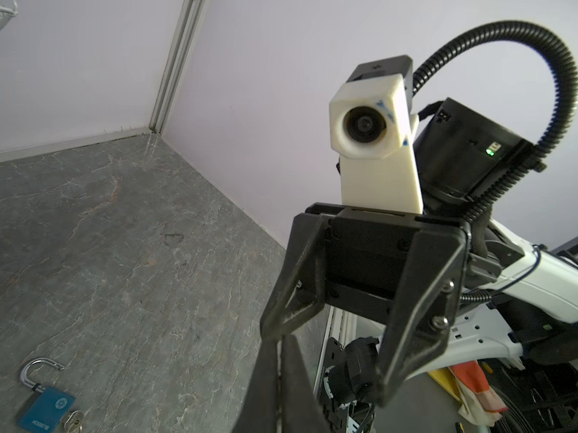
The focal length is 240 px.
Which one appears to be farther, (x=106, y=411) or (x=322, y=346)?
(x=322, y=346)

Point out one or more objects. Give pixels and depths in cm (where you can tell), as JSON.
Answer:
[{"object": "key", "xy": [73, 420]}, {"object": "blue padlock", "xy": [47, 406], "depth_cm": 26.7}]

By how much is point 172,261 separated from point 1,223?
10.27 inches

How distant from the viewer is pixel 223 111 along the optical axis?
678 millimetres

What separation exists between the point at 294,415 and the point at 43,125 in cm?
69.0

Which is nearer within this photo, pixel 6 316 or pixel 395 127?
pixel 395 127

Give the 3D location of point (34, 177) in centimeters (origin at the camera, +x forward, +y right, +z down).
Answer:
(42.3, -47.5, -6.8)

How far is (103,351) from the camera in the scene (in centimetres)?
33.5

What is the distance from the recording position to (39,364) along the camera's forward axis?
29.1cm

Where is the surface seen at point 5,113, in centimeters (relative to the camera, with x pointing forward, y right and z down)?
(40.2, -50.9, -17.2)

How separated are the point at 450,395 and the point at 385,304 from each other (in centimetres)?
82.3

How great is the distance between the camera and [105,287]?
1.262 ft

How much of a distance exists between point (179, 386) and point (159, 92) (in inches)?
27.70

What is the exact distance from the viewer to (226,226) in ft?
2.102

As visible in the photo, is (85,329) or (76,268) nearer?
(85,329)

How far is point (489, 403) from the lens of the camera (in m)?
0.687

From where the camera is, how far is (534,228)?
0.606 meters

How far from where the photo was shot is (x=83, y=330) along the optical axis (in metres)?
0.336
